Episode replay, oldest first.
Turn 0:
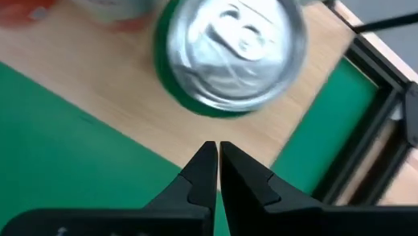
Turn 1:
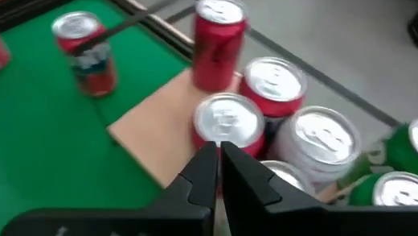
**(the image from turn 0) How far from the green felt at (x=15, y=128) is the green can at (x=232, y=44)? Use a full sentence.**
The straight-line distance between the green can at (x=232, y=44) and the green felt at (x=15, y=128) is 23.4 centimetres.

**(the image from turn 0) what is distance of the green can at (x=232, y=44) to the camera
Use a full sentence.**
Relative to the camera, the green can at (x=232, y=44) sits at a depth of 9.8 centimetres.

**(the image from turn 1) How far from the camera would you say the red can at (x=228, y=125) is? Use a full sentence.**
Measured from the camera, the red can at (x=228, y=125) is 21.2 centimetres away.

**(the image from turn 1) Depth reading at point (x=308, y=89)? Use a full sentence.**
The distance between the lens and point (x=308, y=89) is 157.5 centimetres.

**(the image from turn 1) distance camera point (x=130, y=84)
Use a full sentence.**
The camera is separated from point (x=130, y=84) by 43.1 centimetres.

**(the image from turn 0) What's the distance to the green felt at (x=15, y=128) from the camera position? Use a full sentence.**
The picture puts the green felt at (x=15, y=128) at a depth of 23.2 centimetres.

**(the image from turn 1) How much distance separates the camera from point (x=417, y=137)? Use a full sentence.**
Point (x=417, y=137) lies at roughly 22.3 centimetres from the camera.

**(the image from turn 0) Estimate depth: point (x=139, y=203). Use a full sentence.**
The scene depth at point (x=139, y=203) is 27.3 centimetres.

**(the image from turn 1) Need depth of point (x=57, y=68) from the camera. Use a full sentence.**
Point (x=57, y=68) appears at a camera distance of 43.5 centimetres.

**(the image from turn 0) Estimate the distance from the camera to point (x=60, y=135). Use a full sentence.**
From where the picture was taken, point (x=60, y=135) is about 24.3 centimetres away.

